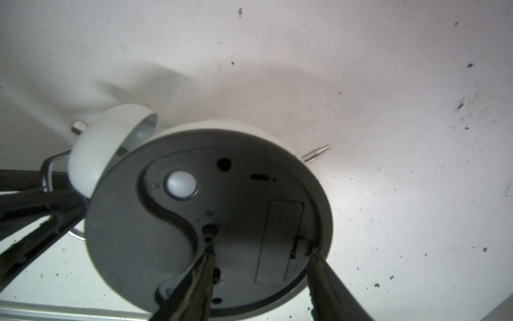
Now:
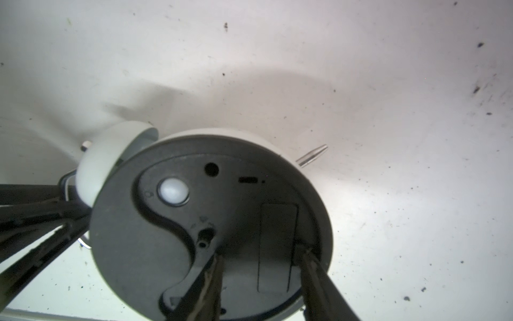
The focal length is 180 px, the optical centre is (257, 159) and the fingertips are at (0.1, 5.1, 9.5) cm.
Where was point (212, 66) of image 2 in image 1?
[221, 53]
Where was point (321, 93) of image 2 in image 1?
[326, 93]
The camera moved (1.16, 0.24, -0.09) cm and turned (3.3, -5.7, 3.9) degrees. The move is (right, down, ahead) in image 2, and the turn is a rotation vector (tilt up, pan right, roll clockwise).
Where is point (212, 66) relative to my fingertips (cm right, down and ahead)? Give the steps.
Same point in image 1: (221, 53)
Lens distortion: small
With the camera's turn undone = (221, 53) rotated by (-3.3, 5.7, -3.9) degrees = (234, 70)
Parallax in x = 234 - 212 = 22 px
Pixels from centre = 234 - 257 = -23 px
Depth = (focal length * move right - pixels from centre * move ahead) / parallax = (180 * 1.16 - (-23) * (-0.09)) / 22 = (208.8 - 2.07) / 22 = 206.73 / 22 = 9.4 cm
Right of the camera: about -2.4 cm
Down from the camera: about -4.5 cm
Offset = (right, down, depth) - fingertips = (-2.4, -4.5, 9.4) - (0.1, 5.1, 9.5) = (-2.5, -9.6, -0.1) cm
Between the fingers? no
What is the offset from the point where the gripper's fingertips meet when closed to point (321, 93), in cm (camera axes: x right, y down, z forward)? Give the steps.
Same point in image 1: (326, 93)
Lens distortion: small
With the camera's turn undone = (326, 93) rotated by (-3.3, 5.7, -3.9) degrees = (341, 97)
Parallax in x = 341 - 321 = 20 px
Pixels from centre = 341 - 257 = 84 px
Depth = (focal length * move right - pixels from centre * move ahead) / parallax = (180 * 1.16 - 84 * (-0.09)) / 20 = (208.8 - (-7.56)) / 20 = 216.36 / 20 = 10.8 cm
Right of the camera: about 3.8 cm
Down from the camera: about -3.7 cm
Offset = (right, down, depth) - fingertips = (3.8, -3.7, 10.8) - (0.1, 5.1, 9.5) = (3.7, -8.8, 1.3) cm
Between the fingers? no
